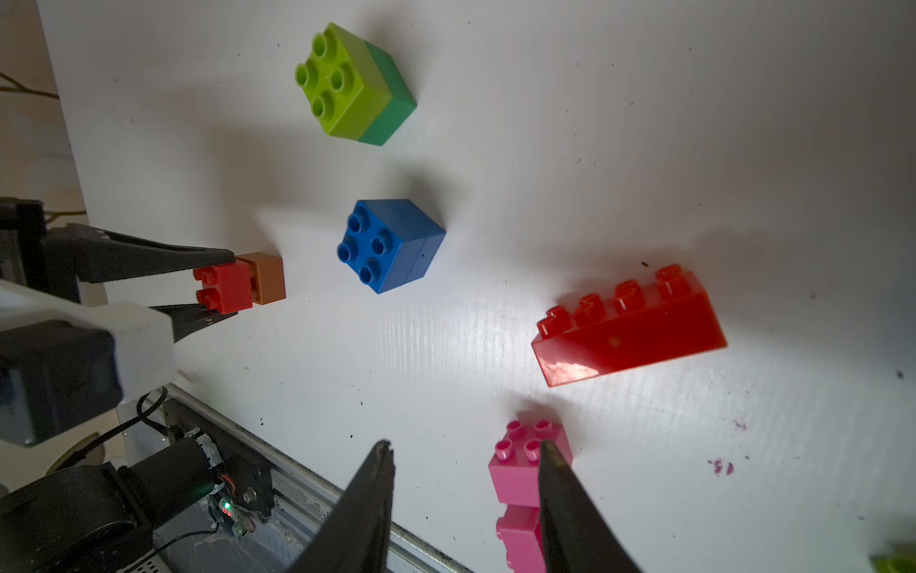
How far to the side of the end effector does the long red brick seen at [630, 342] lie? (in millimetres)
59 millimetres to the right, approximately.
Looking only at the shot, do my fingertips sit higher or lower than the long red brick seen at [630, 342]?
The fingertips are lower in the shot.
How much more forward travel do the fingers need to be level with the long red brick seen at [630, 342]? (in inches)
1.3 inches from the fingertips.
